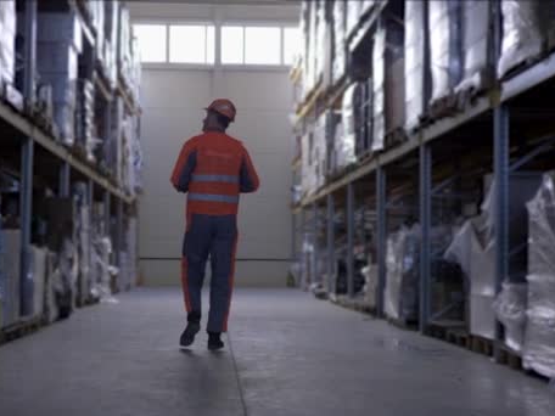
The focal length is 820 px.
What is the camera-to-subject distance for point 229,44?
2084cm

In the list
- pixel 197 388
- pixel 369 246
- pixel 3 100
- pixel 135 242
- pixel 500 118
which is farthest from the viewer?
pixel 135 242

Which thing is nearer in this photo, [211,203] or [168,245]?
[211,203]

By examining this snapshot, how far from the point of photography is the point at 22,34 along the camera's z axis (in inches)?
327

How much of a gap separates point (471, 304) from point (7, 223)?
410 centimetres

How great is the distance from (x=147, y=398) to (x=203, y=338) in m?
2.96

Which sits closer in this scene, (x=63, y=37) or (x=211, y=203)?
(x=211, y=203)

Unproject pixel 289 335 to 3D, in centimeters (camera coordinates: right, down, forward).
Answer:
(10, 109, 707)

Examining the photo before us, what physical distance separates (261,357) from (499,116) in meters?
2.21

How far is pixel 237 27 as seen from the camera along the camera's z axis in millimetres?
21071

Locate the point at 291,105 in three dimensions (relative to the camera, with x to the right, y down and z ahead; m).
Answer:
(0.36, -2.62, 21.07)

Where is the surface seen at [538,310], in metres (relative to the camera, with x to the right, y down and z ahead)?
(1.42, 0.56, 4.55)

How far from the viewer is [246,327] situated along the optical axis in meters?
7.79

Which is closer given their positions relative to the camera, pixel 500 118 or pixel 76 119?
pixel 500 118

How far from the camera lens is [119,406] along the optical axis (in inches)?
139

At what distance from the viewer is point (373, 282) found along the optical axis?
32.1ft

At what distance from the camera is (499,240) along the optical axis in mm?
5389

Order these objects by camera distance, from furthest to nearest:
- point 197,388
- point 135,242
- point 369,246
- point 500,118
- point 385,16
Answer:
point 135,242 > point 369,246 > point 385,16 > point 500,118 > point 197,388

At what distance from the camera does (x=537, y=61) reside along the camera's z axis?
4.71 m

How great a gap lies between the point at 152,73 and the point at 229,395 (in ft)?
58.0

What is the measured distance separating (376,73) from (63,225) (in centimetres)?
386

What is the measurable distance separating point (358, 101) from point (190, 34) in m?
11.3

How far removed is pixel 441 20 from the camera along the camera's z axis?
6.63 m
